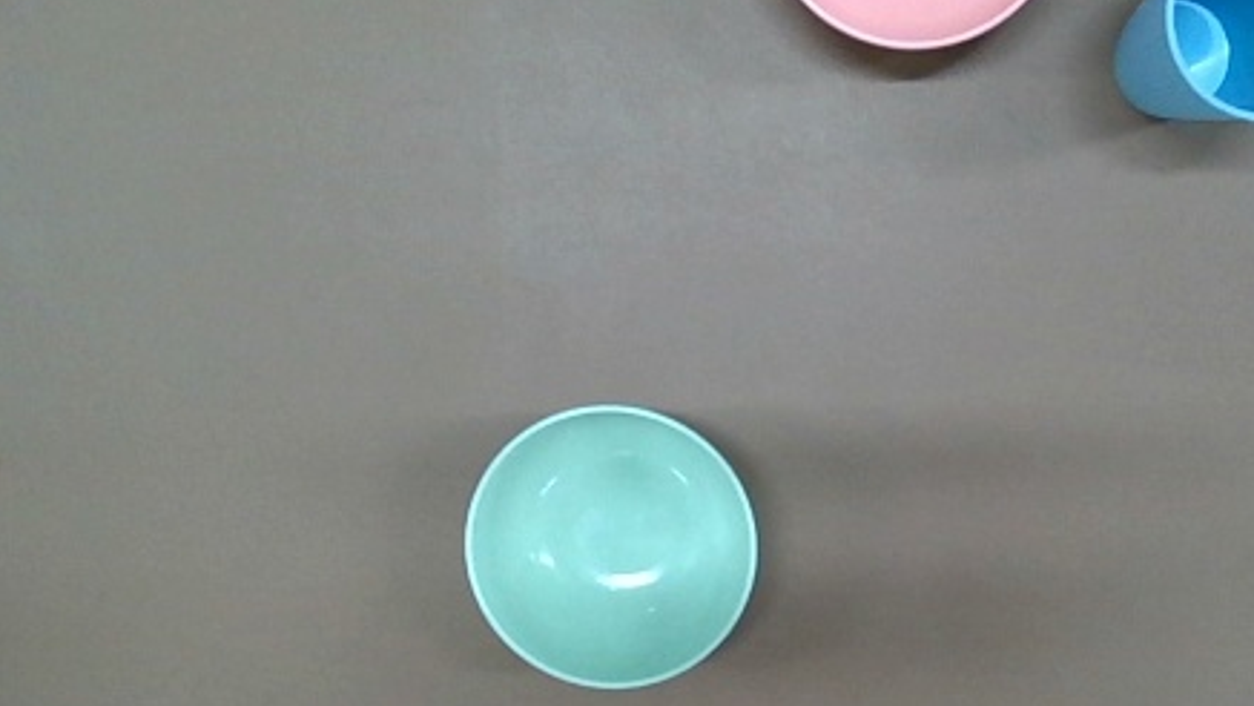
Question: What would you say the width of the green bowl near (612, 526) is?
Answer: 137 mm.

Question: Estimate the distance from the camera to the green bowl near (612, 526).
Answer: 559 mm.

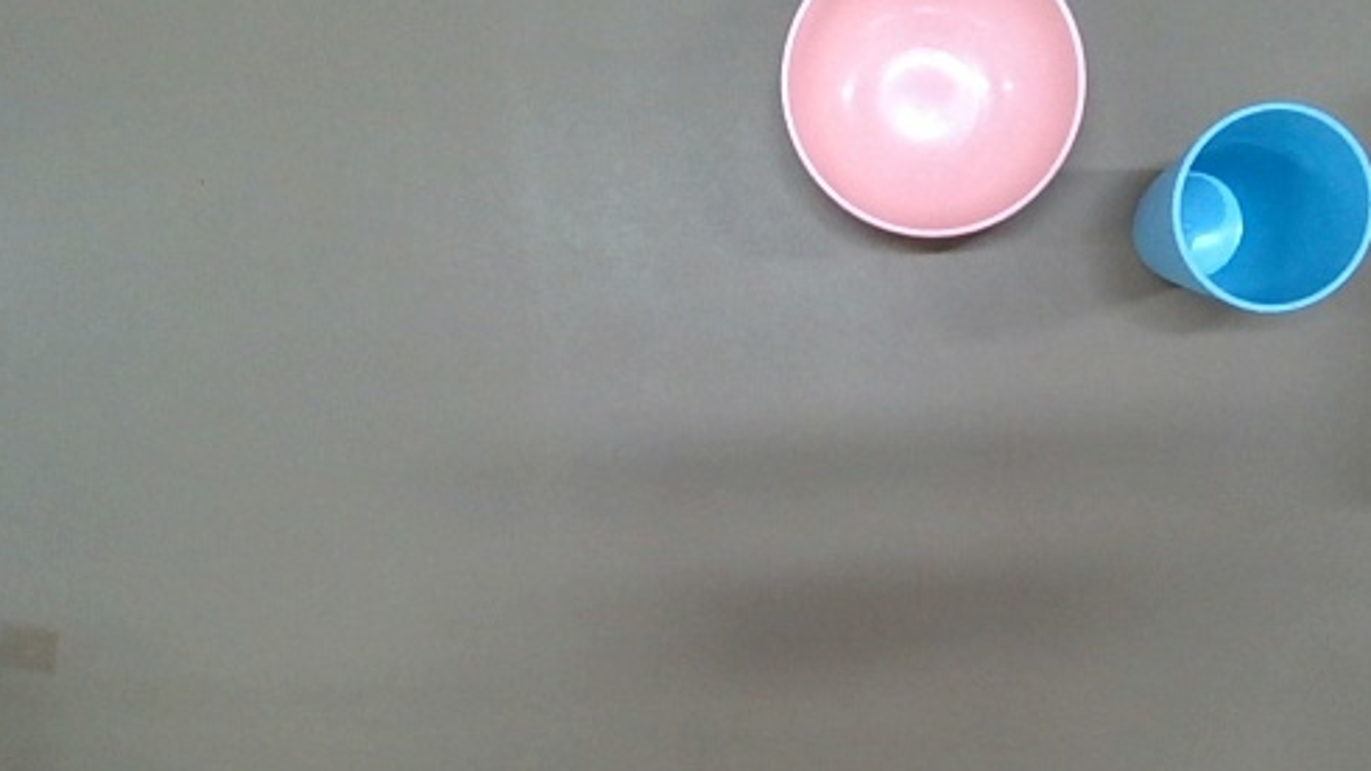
Question: What would you say the width of the blue cup near (1257, 224) is?
Answer: 88 mm.

Question: Estimate the distance from the camera to the blue cup near (1257, 224).
Answer: 519 mm.

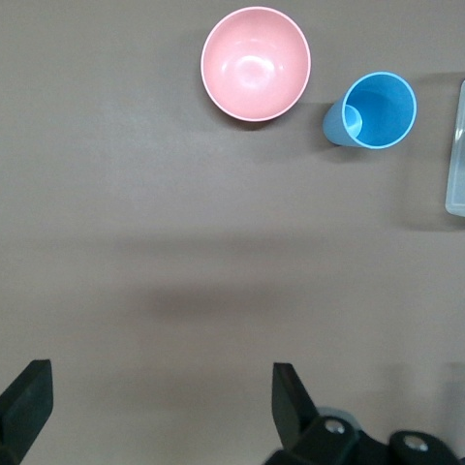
Question: What would you say the width of the pink bowl near (256, 58) is?
Answer: 133 mm.

Question: Estimate the distance from the camera to the pink bowl near (256, 58).
Answer: 495 mm.

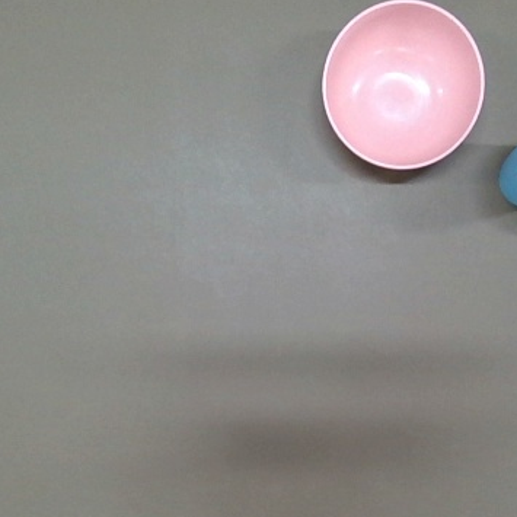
Question: Estimate the distance from the camera to the pink bowl near (402, 70).
Answer: 500 mm.

